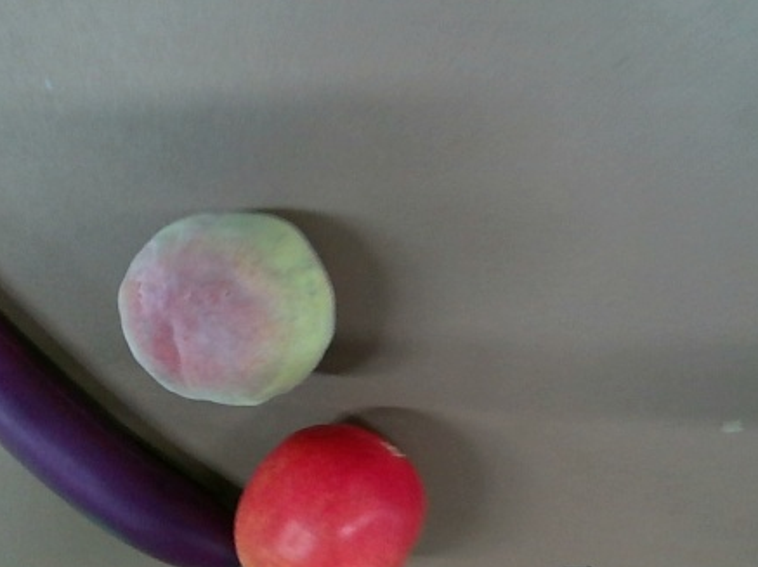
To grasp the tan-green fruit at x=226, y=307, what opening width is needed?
3.0 in

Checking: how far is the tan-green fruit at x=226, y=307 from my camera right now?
8.9 in

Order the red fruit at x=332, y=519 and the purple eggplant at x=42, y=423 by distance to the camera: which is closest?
the red fruit

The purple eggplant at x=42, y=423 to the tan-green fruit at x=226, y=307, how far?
5.4 in

